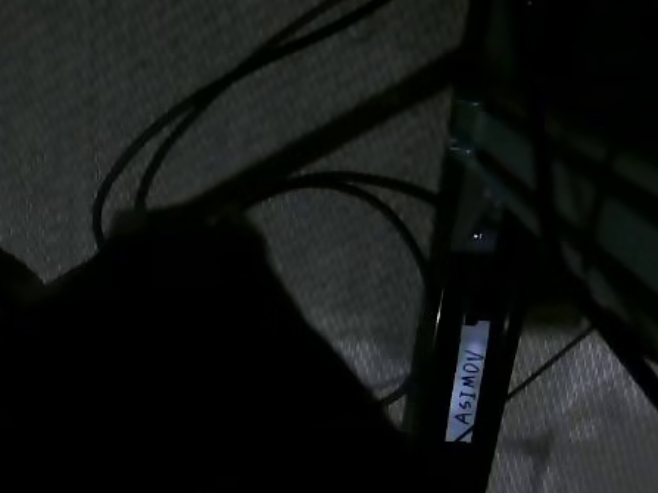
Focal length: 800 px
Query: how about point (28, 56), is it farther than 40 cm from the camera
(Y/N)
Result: Y
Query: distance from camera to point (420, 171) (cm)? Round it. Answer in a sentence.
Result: It's about 71 cm away.
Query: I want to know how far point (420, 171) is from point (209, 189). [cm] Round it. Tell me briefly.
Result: Just about 18 cm.
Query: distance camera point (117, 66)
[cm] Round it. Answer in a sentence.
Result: That's 66 cm.
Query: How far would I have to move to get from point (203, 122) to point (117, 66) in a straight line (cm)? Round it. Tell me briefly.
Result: Roughly 9 cm.
